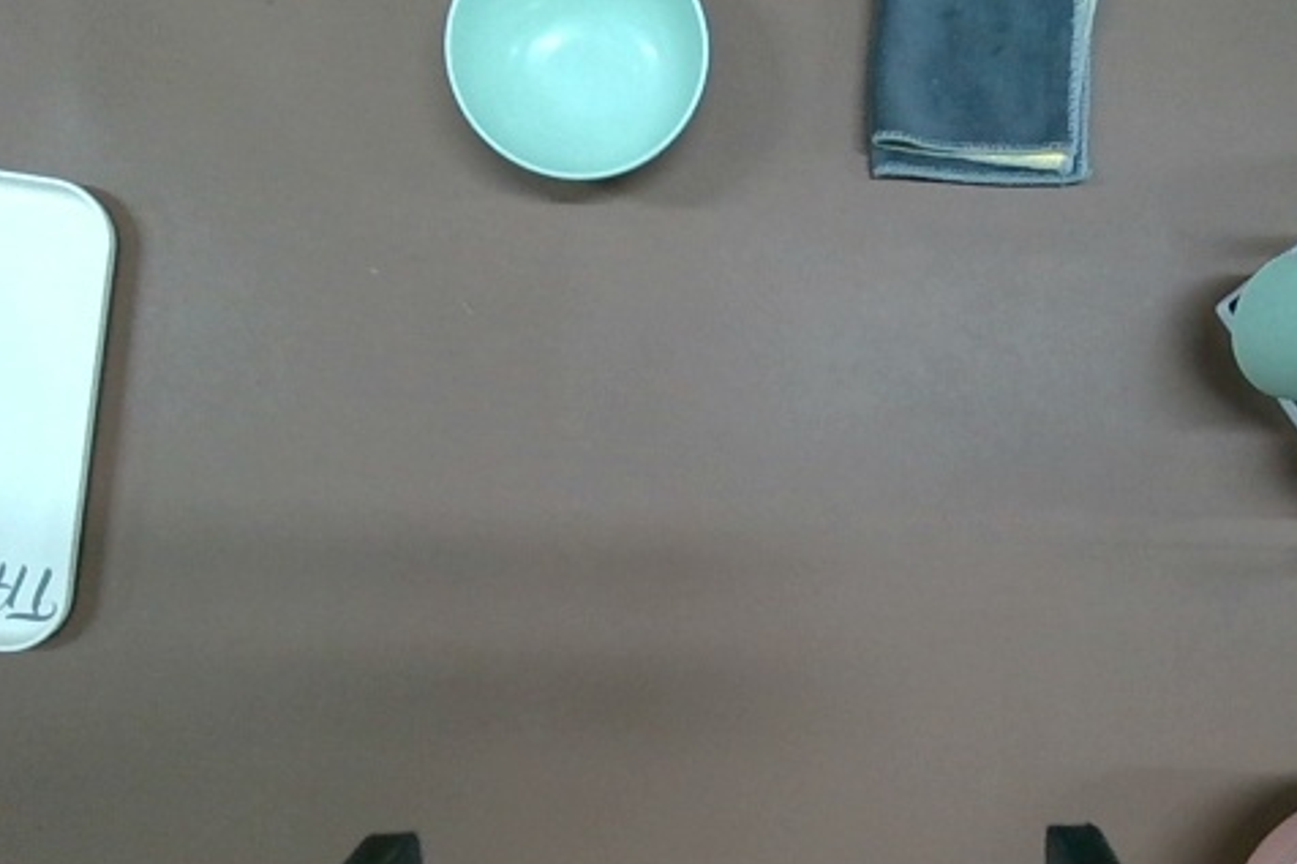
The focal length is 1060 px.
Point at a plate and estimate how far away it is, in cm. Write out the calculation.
Position in the image: (23, 249)
Edges: (21, 175), (21, 650)
Size in pixels = 650 - 175 = 475 px
Physical size ≈ 26.6 cm
Distance = focal length · physical size / size in pixels = 1060 · 26.6 / 475 = 59.4 cm
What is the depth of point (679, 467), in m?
0.600
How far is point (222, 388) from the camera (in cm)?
59.3
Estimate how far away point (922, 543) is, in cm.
60.5
